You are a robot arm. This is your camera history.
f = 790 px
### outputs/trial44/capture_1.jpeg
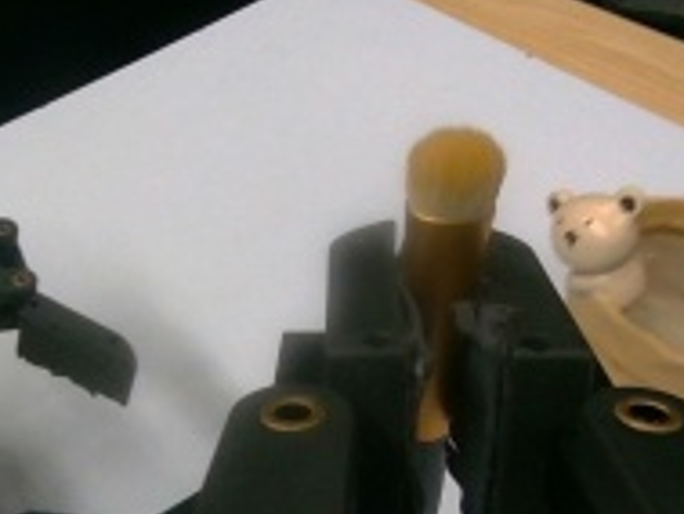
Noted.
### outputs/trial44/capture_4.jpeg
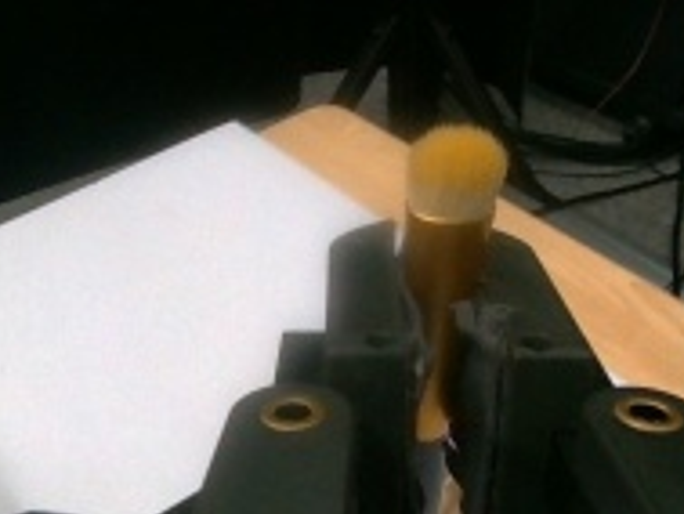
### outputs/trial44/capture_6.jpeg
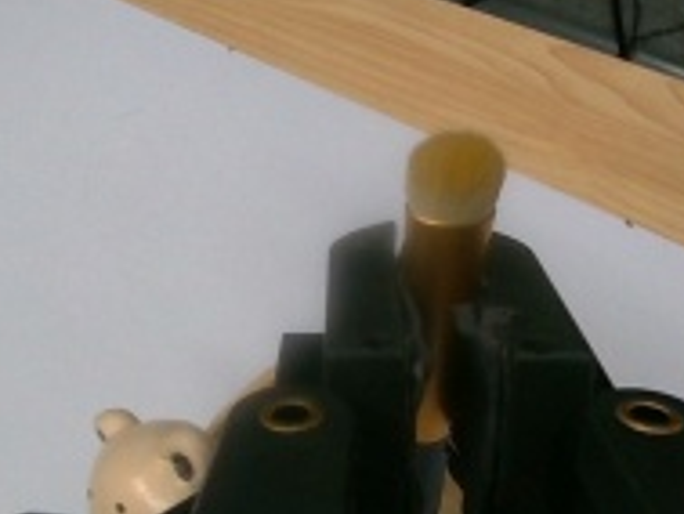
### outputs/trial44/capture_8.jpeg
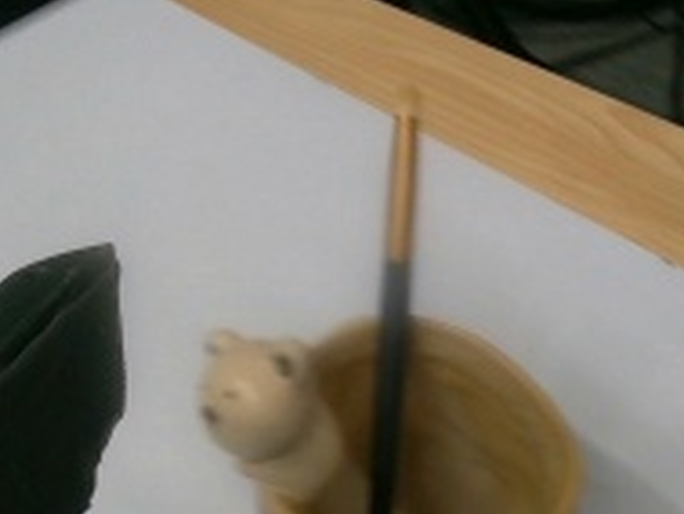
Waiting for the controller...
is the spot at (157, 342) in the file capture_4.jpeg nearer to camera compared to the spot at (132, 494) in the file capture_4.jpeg no
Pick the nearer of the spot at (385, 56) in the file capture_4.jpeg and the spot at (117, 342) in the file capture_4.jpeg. the spot at (117, 342) in the file capture_4.jpeg
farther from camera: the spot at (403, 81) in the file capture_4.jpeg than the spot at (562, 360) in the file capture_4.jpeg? yes
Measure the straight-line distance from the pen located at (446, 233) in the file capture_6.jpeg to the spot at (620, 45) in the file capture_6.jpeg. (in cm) 127.3 cm
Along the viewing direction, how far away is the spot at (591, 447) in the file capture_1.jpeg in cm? 6.9 cm
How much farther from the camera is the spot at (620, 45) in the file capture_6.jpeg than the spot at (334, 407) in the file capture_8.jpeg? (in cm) 103.5 cm
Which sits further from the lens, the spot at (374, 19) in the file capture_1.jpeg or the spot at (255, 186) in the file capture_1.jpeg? the spot at (374, 19) in the file capture_1.jpeg
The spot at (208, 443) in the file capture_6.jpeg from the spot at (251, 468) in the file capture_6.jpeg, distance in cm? 6.2 cm
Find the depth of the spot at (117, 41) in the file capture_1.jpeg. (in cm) 104.4 cm
